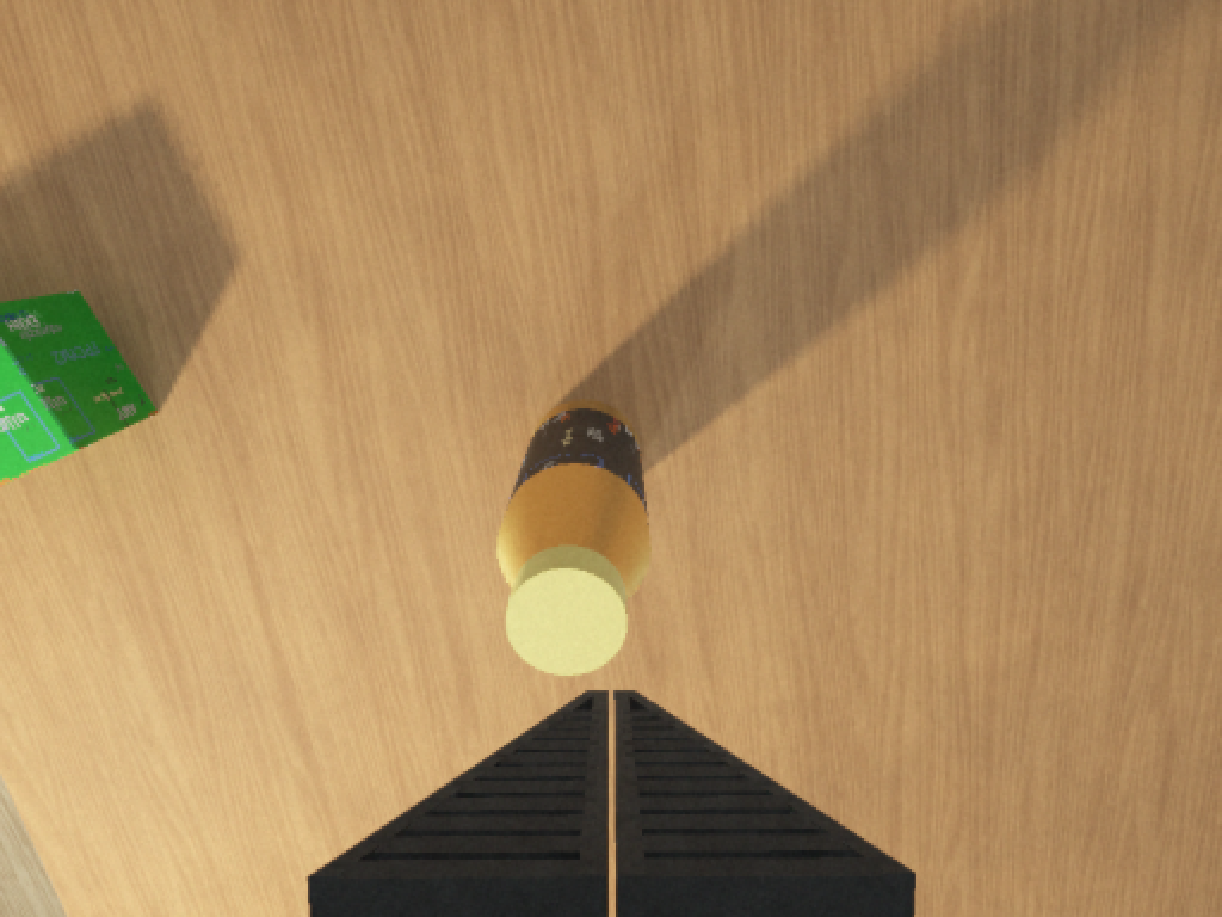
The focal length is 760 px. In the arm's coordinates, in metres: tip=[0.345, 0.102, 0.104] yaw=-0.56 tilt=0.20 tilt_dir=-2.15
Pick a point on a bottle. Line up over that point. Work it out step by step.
Bottle: at (576, 538)
Spot straight below the gripper: (611, 596)
Offset right in the image ≈ -0.009 m
Offset up in the image ≈ 0.006 m
Image right, in the arm's axes = (cos(yaw), sin(yaw)) = (cos(-0.56), sin(-0.56)) = (0.847, -0.531)
Image up, in the arm's axes = (-sin(yaw), cos(yaw)) = (0.531, 0.847)
Move = offset right × image right + offset up × image up = -0.009 × (0.847, -0.531) + 0.006 × (0.531, 0.847) = (-0.004, 0.010) m
Target = tip + move = (0.345, 0.102) + (-0.004, 0.010) = (0.341, 0.112) m
Distance to move = √((-0.004)² + 0.010²) = 0.011 m
Lined up before moving (within 0.02 m)? 0.011 < 0.02, so yes
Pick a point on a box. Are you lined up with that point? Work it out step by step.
Box: at (60, 383)
Spot straight below the gripper: (611, 596)
Offset right in the image ≈ -0.194 m
Offset up in the image ≈ 0.032 m
Image right, in the arm's axes = (cos(yaw), sin(yaw)) = (cos(-0.56), sin(-0.56)) = (0.847, -0.531)
Image up, in the arm's axes = (-sin(yaw), cos(yaw)) = (0.531, 0.847)
Move = offset right × image right + offset up × image up = -0.194 × (0.847, -0.531) + 0.032 × (0.531, 0.847) = (-0.147, 0.130) m
Target = tip + move = (0.345, 0.102) + (-0.147, 0.130) = (0.198, 0.232) m
Distance to move = √((-0.147)² + 0.130²) = 0.196 m
Lined up (within 0.02 m)? 0.196 ≥ 0.02, so no
